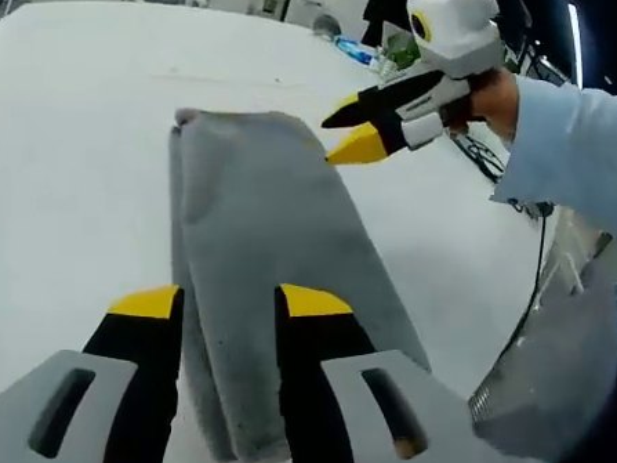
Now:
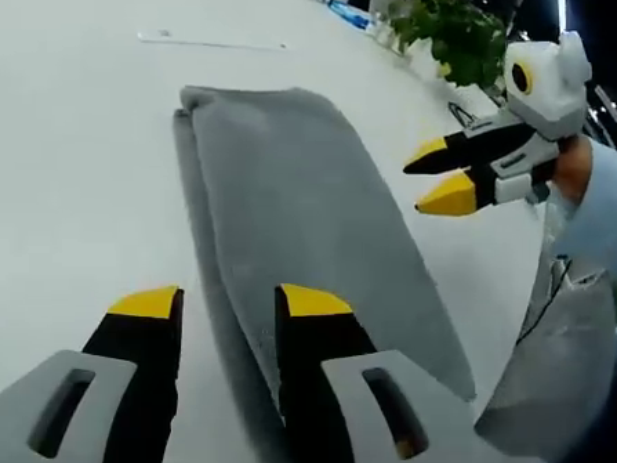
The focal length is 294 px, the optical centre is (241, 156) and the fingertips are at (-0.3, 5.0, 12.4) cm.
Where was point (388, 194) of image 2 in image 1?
[347, 196]
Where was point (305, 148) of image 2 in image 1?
[276, 158]
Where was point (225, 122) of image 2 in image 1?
[208, 138]
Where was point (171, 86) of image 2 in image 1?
[171, 109]
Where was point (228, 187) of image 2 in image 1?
[207, 195]
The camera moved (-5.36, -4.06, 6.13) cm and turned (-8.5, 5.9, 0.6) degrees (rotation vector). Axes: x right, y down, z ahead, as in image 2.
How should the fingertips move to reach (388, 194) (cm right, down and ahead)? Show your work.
Match in image 1: (347, 196)
Lens distortion: too large to triangulate
Depth ≈ 26.1 cm
Right of the camera ≈ 14.5 cm
Down from the camera ≈ 3.7 cm
From the fingertips = (right, down, depth) − fingertips = (14.5, 3.7, 26.1) − (-0.3, 5.0, 12.4) = (14.8, -1.3, 13.7) cm
Between the fingers? no
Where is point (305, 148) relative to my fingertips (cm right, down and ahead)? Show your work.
Match in image 1: (276, 158)
Lens distortion: small
With the camera's turn undone = (276, 158) rotated by (8.5, -5.9, -0.6) degrees = (245, 114)
Disparity in x = 245 − 305 = -60 px
Pixels from centre = 245 − 241 = 4 px
Depth = (focal length × move right − pixels from centre × move ahead) ÷ disparity = (294 × (-5.36) − 4 × 6.13) ÷ (-60) = (-1575.84 − 24.52) ÷ (-60) = -1600.36 ÷ (-60) = 26.7 cm
Right of the camera ≈ 6.0 cm
Down from the camera ≈ -0.7 cm
From the fingertips = (right, down, depth) − fingertips = (6.0, -0.7, 26.7) − (-0.3, 5.0, 12.4) = (6.3, -5.7, 14.3) cm
Between the fingers? no
